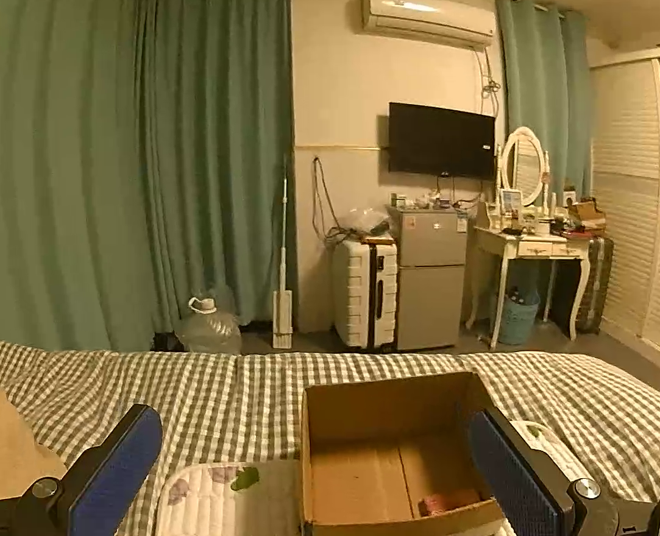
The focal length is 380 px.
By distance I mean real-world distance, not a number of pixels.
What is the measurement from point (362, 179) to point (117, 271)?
148.9cm

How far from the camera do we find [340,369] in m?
0.623

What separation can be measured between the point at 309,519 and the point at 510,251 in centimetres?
203.1

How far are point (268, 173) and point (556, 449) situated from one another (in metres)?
2.129

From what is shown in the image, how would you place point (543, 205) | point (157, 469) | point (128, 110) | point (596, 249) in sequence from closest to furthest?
point (157, 469) < point (128, 110) < point (596, 249) < point (543, 205)

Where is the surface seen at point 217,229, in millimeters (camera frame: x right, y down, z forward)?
(-699, -248, 2261)

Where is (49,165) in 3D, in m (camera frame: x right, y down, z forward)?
(-1.000, -0.400, 1.043)

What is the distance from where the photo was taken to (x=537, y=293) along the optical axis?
2.234 m

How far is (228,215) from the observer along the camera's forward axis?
225.0cm

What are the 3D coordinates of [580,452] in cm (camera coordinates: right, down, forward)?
(35.9, 24.9, 39.4)

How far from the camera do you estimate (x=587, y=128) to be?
2.242 m

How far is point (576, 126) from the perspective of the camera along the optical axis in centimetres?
223.8

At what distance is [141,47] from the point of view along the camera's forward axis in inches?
71.41

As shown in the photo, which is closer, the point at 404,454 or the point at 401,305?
the point at 404,454

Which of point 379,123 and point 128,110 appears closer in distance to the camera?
point 128,110

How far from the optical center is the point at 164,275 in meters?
2.216

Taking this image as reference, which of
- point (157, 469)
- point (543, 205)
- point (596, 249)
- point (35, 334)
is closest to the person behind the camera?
point (157, 469)

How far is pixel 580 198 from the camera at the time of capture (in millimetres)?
2357

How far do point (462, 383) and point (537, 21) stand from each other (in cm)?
292.2

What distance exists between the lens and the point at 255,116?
7.016ft

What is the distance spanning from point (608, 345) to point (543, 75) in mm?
1933

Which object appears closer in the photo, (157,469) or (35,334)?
(157,469)

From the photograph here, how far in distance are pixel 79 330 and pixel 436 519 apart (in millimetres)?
1440
